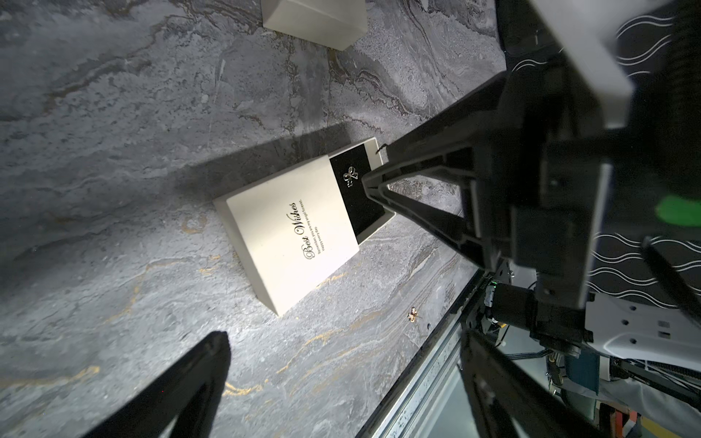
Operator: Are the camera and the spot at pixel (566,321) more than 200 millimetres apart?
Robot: Yes
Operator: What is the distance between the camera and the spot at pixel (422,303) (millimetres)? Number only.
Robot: 327
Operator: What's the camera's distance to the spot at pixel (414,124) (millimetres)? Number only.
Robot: 309
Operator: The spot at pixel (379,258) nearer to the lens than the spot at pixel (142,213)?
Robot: No
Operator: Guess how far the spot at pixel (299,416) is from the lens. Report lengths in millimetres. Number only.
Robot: 211
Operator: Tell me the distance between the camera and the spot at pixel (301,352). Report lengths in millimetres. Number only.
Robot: 210
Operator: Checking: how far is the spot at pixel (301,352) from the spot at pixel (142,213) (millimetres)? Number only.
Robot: 154
